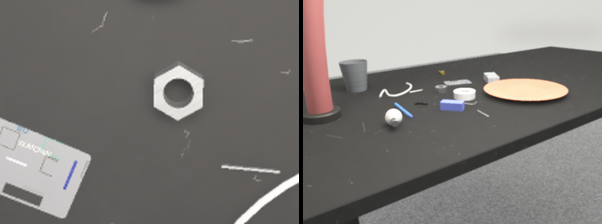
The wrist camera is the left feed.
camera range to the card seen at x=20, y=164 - 42.8 centimeters
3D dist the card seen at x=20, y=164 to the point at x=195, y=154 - 12.3 centimeters
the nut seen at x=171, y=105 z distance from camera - 40.1 centimeters
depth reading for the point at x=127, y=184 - 43.1 centimeters
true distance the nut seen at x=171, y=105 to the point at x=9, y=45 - 11.5 centimeters
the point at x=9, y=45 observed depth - 40.7 centimeters
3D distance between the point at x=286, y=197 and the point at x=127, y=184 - 11.7 centimeters
